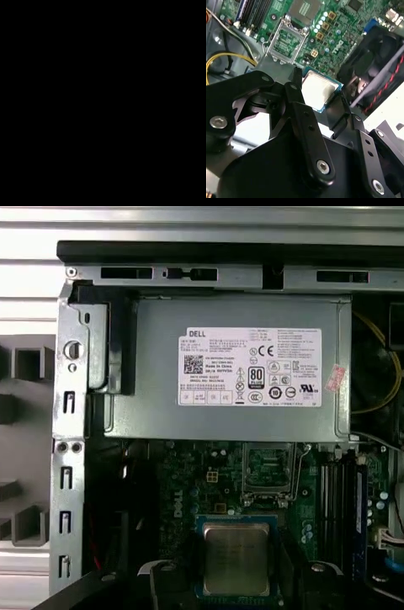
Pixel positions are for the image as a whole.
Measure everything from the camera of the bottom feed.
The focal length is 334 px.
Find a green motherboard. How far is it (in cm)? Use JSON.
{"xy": [183, 500], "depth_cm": 32.1}
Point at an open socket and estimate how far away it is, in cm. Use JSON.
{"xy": [269, 468], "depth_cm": 32.0}
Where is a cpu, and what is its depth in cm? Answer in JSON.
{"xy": [236, 558], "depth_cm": 14.6}
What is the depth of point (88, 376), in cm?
16.8
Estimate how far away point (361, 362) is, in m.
0.332
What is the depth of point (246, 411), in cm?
18.0
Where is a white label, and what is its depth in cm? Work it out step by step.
Pixel: (234, 375)
Endpoints: (179, 367), (321, 367)
Size in the image = 321 - 179 = 142 px
Physical size: about 7.7 cm
Distance from the camera = focal length * physical size / size in the image = 334 * 7.7 / 142 = 18.1 cm
